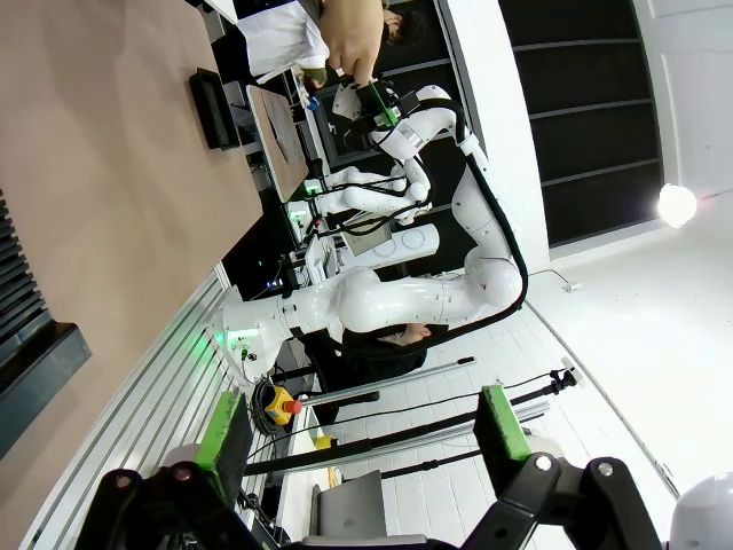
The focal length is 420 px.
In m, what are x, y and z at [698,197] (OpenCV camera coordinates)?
(4.409, -1.111, 4.169)

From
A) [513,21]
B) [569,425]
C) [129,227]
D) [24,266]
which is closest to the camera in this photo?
[24,266]

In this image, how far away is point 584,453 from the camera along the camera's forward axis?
2421 mm

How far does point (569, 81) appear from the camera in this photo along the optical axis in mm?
4278

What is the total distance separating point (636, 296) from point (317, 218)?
357.8 cm

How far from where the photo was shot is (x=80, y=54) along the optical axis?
36.9 centimetres

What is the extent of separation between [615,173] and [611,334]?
102.04 inches

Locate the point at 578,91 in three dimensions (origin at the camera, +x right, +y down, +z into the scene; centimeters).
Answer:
(265.4, -237.0, 432.2)

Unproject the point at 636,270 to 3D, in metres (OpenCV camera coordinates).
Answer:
(3.172, -0.122, 4.158)

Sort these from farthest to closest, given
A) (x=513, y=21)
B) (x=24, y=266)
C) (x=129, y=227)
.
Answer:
(x=513, y=21) → (x=129, y=227) → (x=24, y=266)

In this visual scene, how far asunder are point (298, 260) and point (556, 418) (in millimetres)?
2245

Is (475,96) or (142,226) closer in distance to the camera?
(142,226)

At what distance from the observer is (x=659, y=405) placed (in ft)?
8.129

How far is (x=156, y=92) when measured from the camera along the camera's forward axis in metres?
0.572

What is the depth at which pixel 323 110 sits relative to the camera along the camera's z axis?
4.455 m

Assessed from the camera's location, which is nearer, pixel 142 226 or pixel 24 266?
pixel 24 266

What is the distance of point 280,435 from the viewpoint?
3.441 feet

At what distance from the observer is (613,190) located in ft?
15.920

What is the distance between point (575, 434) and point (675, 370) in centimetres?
109.1

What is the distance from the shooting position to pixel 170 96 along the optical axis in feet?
2.053

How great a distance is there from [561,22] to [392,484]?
524.0 cm

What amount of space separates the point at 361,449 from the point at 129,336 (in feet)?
1.483

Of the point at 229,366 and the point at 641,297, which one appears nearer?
the point at 229,366
